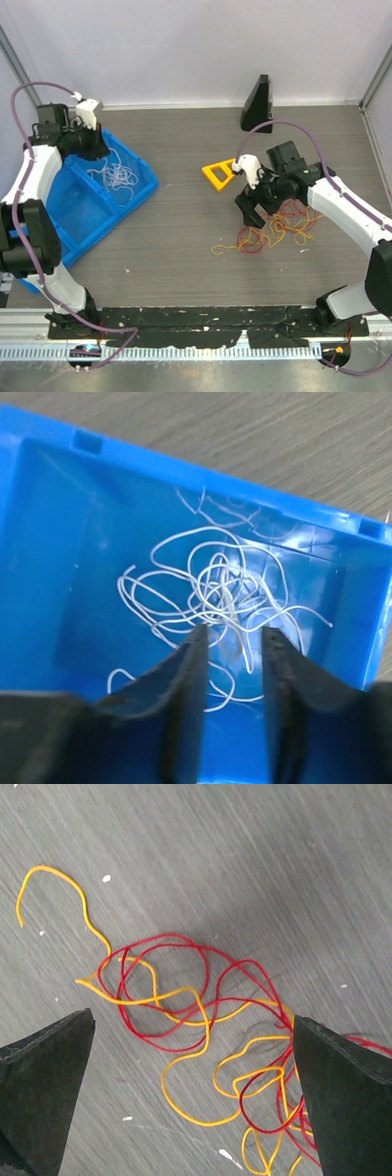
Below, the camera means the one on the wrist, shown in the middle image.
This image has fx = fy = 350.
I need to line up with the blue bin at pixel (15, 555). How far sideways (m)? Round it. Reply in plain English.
It comes to 0.10 m left.
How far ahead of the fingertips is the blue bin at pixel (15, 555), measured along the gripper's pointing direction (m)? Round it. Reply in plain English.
0.03 m or so.
